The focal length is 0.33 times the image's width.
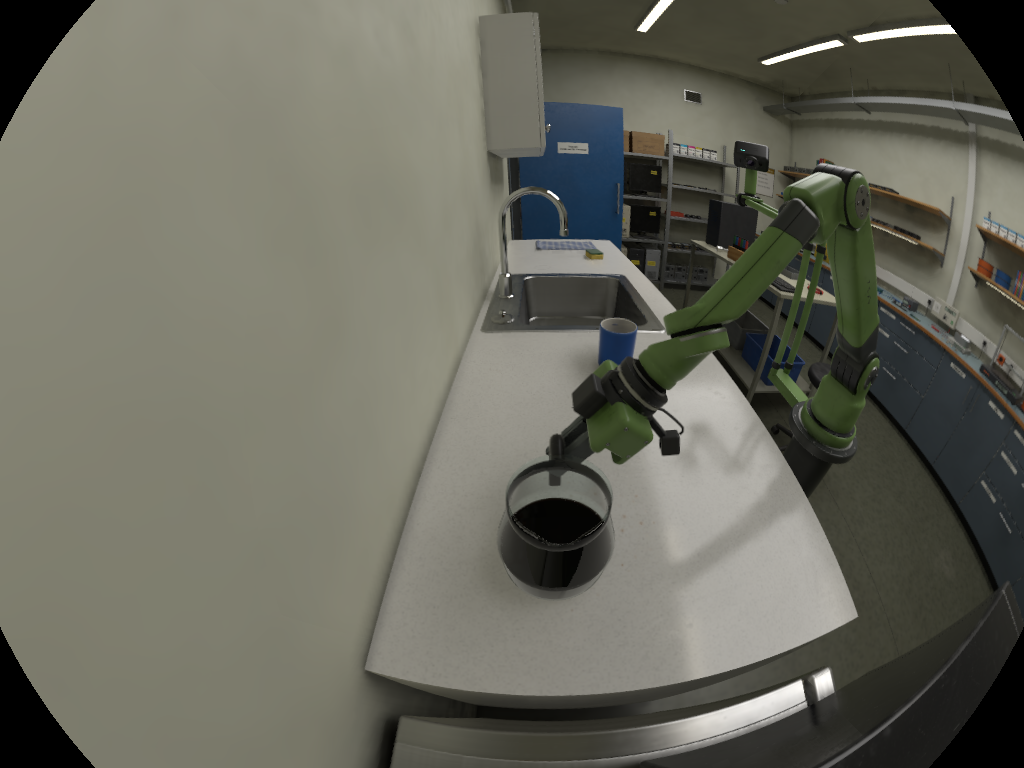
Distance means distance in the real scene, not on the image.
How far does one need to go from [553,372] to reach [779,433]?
6.260ft

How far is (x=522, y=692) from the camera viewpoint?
0.242 meters

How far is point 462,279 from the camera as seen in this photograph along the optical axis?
784 millimetres

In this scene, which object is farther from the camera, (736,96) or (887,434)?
(736,96)

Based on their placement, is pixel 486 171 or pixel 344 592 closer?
pixel 344 592

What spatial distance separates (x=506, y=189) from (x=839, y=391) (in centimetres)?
193.5

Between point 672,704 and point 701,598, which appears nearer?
point 701,598

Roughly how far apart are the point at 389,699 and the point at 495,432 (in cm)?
45.3

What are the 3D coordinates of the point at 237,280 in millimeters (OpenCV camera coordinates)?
(-171, -65, 158)

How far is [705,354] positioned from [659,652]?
31.5 centimetres

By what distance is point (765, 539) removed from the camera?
13.60 inches

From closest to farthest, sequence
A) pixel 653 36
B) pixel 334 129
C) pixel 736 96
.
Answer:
1. pixel 334 129
2. pixel 653 36
3. pixel 736 96

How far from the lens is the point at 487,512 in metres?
0.439

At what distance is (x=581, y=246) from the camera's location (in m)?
1.745

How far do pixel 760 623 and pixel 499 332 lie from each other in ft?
2.703

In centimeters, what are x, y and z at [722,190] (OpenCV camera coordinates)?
(268.7, -247.0, 329.2)

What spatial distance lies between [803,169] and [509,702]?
5.163 meters

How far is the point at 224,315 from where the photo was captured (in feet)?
0.494

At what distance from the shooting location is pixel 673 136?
9.970ft

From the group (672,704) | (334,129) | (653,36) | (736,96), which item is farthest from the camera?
(736,96)

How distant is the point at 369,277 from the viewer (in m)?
0.339

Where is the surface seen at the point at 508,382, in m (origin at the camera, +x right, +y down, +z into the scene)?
(-0.007, -0.003, 0.694)

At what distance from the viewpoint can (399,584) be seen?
0.349m
